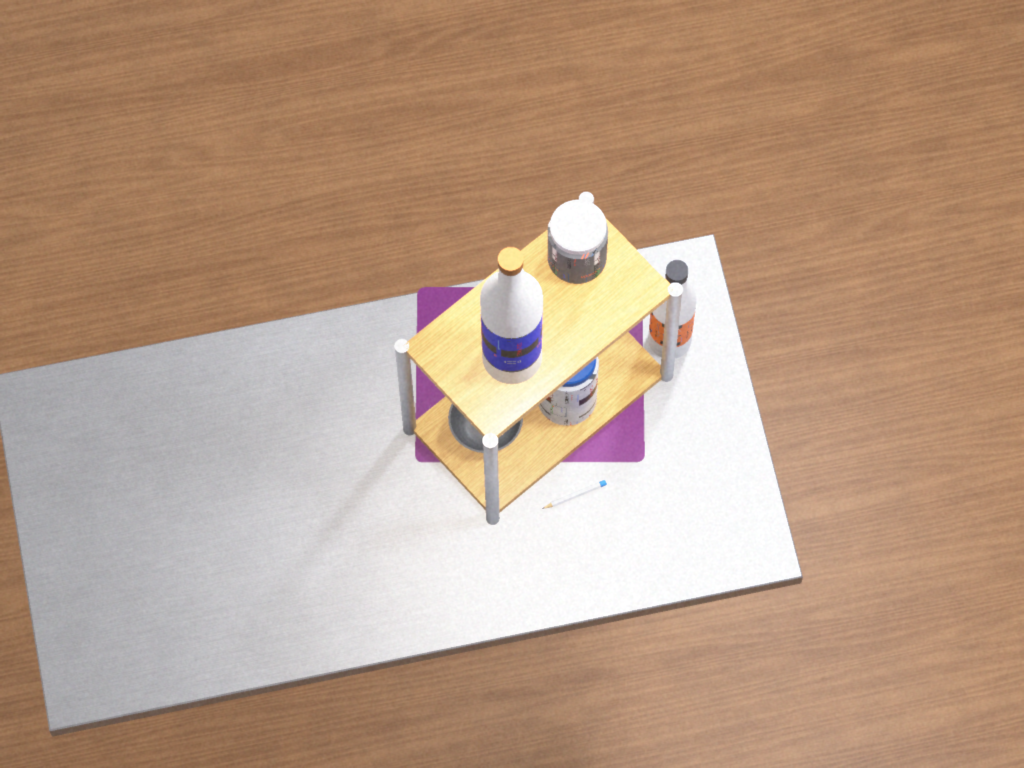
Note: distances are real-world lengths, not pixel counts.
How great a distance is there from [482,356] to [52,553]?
0.67 m

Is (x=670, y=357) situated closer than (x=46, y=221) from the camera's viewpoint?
Yes

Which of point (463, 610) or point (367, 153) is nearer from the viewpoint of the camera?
point (463, 610)

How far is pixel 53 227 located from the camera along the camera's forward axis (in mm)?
5424

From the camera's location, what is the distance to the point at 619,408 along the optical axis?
432.5cm

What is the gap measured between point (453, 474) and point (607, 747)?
931 millimetres

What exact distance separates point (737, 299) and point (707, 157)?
26.9cm

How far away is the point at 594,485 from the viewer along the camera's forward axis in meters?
4.29

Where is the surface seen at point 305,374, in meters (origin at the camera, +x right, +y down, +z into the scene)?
(-0.282, -0.013, 4.361)

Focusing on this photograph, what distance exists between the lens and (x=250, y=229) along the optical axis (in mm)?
5420

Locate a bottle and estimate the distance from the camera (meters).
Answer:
(511,321), 3.861 meters

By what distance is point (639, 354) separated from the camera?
14.286 ft

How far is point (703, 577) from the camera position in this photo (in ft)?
13.94

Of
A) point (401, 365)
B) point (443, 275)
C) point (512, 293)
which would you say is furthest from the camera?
point (443, 275)

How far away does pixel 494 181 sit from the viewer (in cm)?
545.2

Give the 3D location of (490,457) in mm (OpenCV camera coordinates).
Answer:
(-27, 93, 4041)

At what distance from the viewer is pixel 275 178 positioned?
5.46 m

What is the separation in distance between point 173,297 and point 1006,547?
4.740 ft
